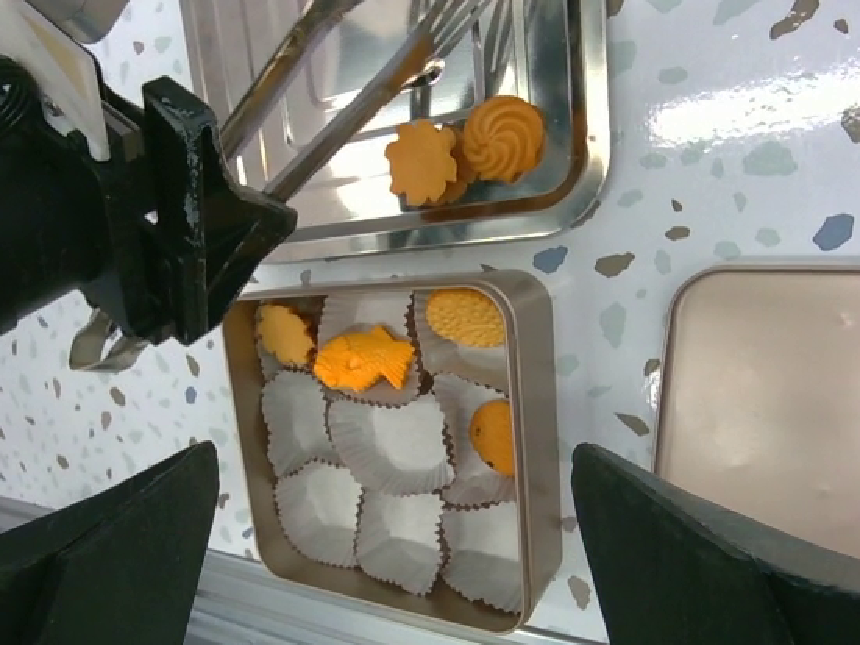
Hey, the gripper's getting a bit close to the steel tray near column 537, row 50 — which way should it scoot sideways to line up? Answer: Right.
To reach the fish-shaped orange cookie near column 353, row 359, which way would the steel tray near column 537, row 50 need to slide across the image, right or left? Answer: Left.
Horizontally in the photo, is the path from the swirl near column 503, row 133 to the fish-shaped orange cookie near column 353, row 359 to the right or to the left? Answer: Left.
in the picture, is the fish-shaped orange cookie near column 353, row 359 down or up relative to the steel tray near column 537, row 50? Answer: Down.
In this photo, would you say the fish-shaped orange cookie near column 353, row 359 is down or up from the swirl near column 503, row 133? Answer: Down.
